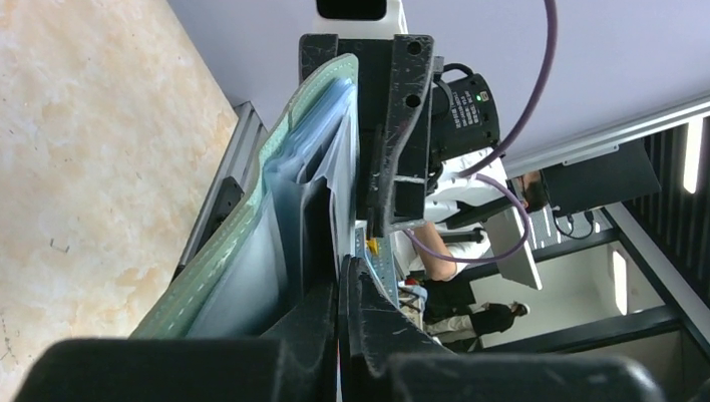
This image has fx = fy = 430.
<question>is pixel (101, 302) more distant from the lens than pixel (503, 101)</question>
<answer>nope</answer>
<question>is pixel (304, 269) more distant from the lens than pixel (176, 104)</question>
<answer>nope</answer>
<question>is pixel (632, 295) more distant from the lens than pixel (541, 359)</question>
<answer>yep</answer>
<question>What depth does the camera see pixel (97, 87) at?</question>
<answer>0.399 meters</answer>
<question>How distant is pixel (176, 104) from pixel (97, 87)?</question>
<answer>0.130 meters</answer>
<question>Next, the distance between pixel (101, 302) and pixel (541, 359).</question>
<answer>0.366 meters</answer>
